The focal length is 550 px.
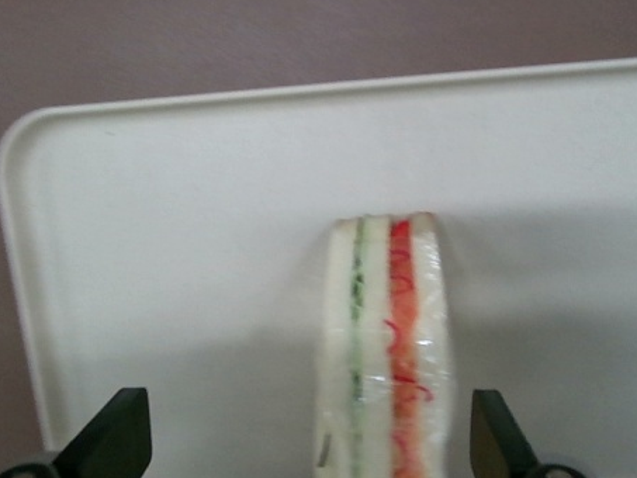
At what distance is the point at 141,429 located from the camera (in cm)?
14.9

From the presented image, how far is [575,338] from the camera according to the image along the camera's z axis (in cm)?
26.1

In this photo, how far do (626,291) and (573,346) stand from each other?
0.037 m

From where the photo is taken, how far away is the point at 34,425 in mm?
305

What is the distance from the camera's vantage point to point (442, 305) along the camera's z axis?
20.2cm

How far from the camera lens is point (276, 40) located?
0.827ft

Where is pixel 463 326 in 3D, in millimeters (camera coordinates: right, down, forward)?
(72, 43, 266)

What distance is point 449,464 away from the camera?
281 mm

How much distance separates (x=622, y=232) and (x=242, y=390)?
20.3 cm

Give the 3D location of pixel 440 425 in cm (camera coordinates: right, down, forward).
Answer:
(4.3, 6.6, 19.2)

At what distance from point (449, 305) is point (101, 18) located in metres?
0.215

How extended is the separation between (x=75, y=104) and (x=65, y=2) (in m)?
0.047

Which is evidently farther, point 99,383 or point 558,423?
point 99,383

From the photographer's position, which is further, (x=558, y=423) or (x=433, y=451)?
(x=558, y=423)

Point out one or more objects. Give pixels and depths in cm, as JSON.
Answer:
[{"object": "sandwich", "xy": [384, 357], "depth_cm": 19.0}, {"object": "tray", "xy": [183, 231], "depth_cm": 27.3}]

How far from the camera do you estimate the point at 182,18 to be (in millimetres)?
256

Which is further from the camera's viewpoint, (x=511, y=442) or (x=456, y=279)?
(x=456, y=279)

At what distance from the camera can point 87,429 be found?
0.129 metres
